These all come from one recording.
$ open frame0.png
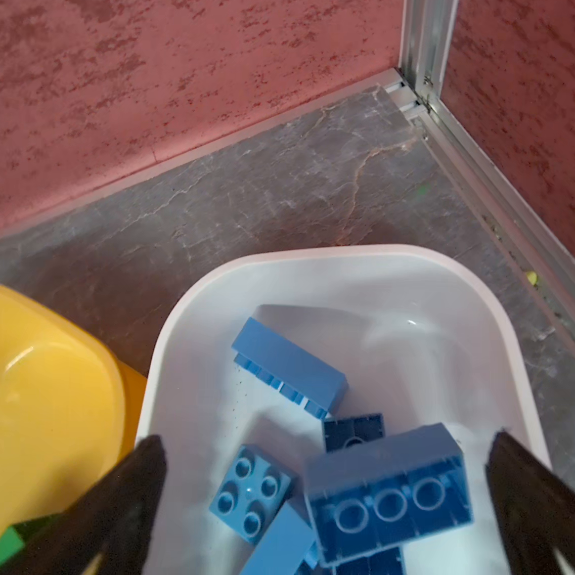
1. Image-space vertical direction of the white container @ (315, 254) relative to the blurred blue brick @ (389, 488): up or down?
up
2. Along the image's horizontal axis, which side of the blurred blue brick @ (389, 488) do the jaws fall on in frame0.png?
left
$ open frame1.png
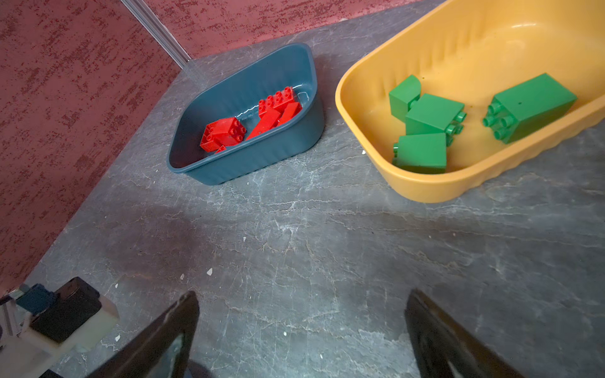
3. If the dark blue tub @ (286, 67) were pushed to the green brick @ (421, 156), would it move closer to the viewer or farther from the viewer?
closer
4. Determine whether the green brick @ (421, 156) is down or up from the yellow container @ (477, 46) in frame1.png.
down
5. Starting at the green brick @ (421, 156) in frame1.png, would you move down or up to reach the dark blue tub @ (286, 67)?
up
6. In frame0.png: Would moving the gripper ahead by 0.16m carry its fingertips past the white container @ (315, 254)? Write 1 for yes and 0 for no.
1
